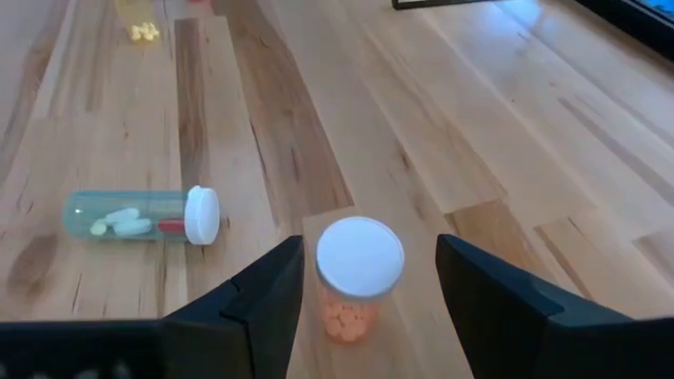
- Please give distance of pixel <633, 190> from the green bottle @ <140, 215>.
- The distance is about 28.0 cm.
- What distance separates the green bottle @ <140, 215> from the camera?
- Close to 16.7 cm.
- the camera and pixel <567, 257> less than 7.5 cm apart? Yes or no?
- No
- distance camera pixel <417, 324>
- Depth: 14.9 cm.
- distance camera pixel <73, 213>
- I'd estimate 16.4 cm.
